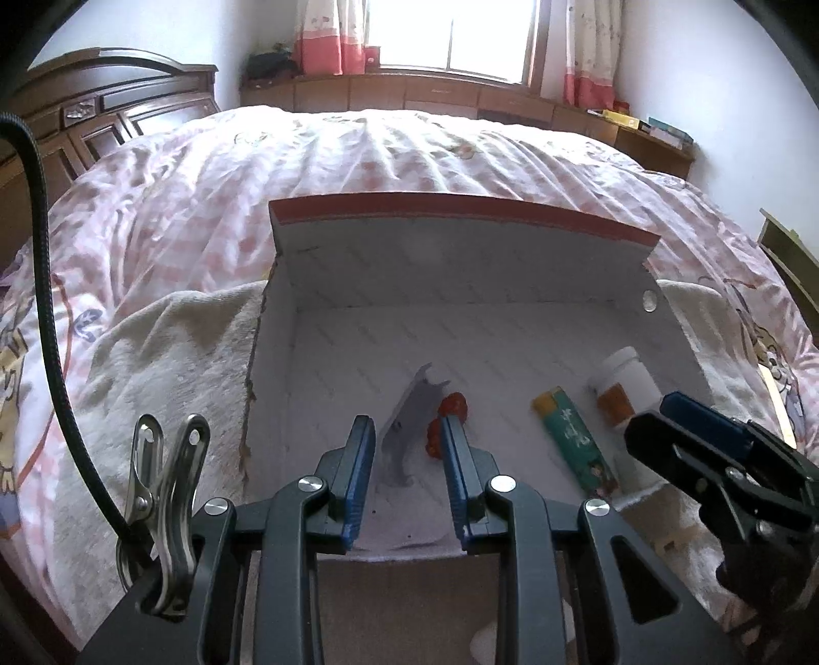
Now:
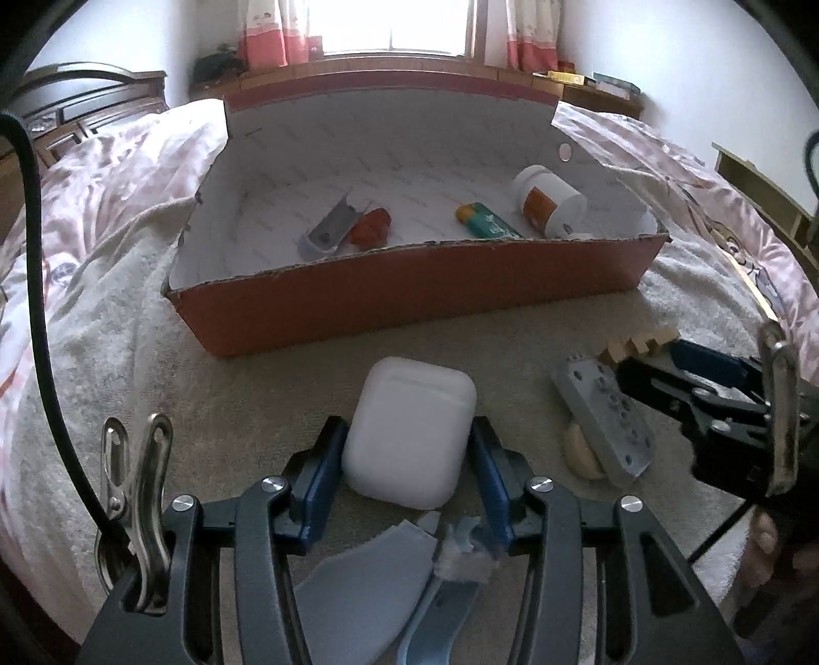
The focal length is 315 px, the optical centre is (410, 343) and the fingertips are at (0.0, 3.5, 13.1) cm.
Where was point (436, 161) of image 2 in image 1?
[517, 295]
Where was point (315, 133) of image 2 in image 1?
[388, 260]
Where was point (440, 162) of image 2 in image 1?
[522, 297]
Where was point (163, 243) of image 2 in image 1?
[200, 353]
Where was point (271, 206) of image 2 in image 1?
[330, 345]
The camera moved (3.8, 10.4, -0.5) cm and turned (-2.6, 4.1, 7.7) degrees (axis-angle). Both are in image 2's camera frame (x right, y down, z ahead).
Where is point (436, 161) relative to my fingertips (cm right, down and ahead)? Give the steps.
Same point in image 1: (517, 295)
Lens distortion: too large to triangulate
Depth by eye: about 24.5 cm
Right of the camera: about 2.3 cm
Down from the camera: about -16.2 cm
From the fingertips = (right, down, depth) - fingertips = (2.3, -16.2, 24.5) - (0.0, 3.5, 13.1) = (2.3, -19.7, 11.4) cm
Between the fingers? no
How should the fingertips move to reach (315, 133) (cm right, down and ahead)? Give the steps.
Same point in image 1: (388, 260)
Lens distortion: too large to triangulate
Depth by eye: about 19.5 cm
Right of the camera: about -7.3 cm
Down from the camera: about -16.2 cm
From the fingertips = (right, down, depth) - fingertips = (-7.3, -16.2, 19.5) - (0.0, 3.5, 13.1) = (-7.3, -19.7, 6.4) cm
Between the fingers? no
